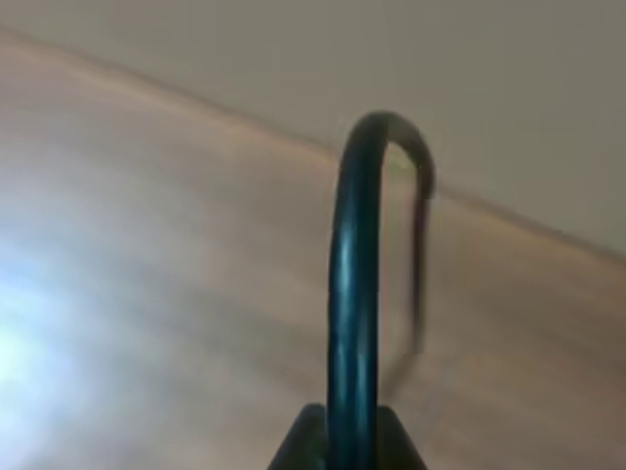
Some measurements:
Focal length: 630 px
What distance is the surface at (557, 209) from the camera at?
About 57.2 centimetres.

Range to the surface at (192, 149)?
About 63.4 centimetres.

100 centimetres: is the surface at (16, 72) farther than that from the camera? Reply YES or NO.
NO.

